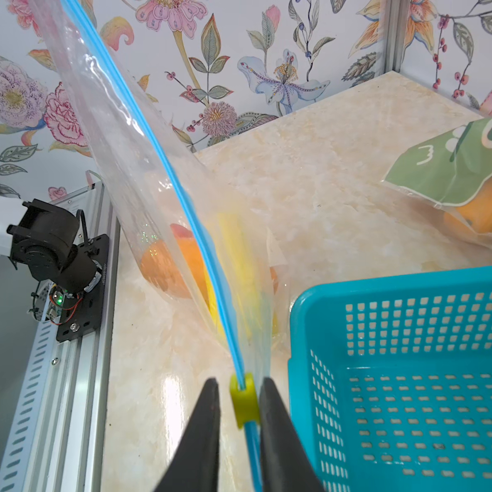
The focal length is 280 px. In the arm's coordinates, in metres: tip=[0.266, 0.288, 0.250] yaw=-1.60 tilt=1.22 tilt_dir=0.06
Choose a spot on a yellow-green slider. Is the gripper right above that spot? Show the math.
Yellow-green slider: pixel (244, 406)
Where the gripper would land: (245, 398)
Offset right in the picture: about 0.002 m
Offset up in the picture: about -0.005 m
Picture right, in the arm's axes = (cos(yaw), sin(yaw)) = (cos(-1.60), sin(-1.60)) = (-0.029, -1.000)
Picture up, in the arm's axes = (-sin(yaw), cos(yaw)) = (1.000, -0.029)
Move = offset right * picture right + offset up * picture up = 0.002 * (-0.029, -1.000) + (-0.005) * (1.000, -0.029) = (-0.005, -0.002) m
Goal = tip + move = (0.266, 0.288) + (-0.005, -0.002) = (0.261, 0.286) m
Length of the move = sqrt((-0.005)^2 + (-0.002)^2) = 0.005 m
Lined up (within 0.02 m)? 0.005 < 0.02, so yes
